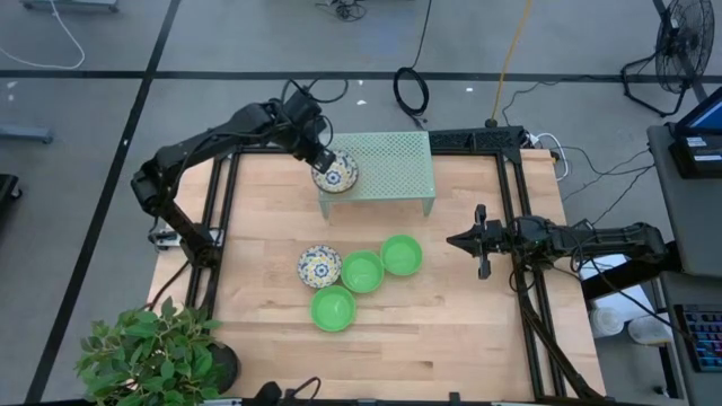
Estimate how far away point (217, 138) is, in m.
0.694
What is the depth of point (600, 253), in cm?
89.0
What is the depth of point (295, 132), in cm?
80.9
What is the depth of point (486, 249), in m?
0.864
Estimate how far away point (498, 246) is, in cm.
80.1
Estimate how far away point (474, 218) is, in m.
0.943
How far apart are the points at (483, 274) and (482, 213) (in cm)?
15.3
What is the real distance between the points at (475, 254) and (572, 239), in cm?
22.3
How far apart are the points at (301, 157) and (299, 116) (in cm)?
12.6
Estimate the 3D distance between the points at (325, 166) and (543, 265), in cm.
59.9
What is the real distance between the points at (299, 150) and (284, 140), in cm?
6.1
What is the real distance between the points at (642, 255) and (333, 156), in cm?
77.0
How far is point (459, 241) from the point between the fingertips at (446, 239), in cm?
3.4
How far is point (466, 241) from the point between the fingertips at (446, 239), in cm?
5.0
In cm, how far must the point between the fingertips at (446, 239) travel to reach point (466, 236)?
5.0
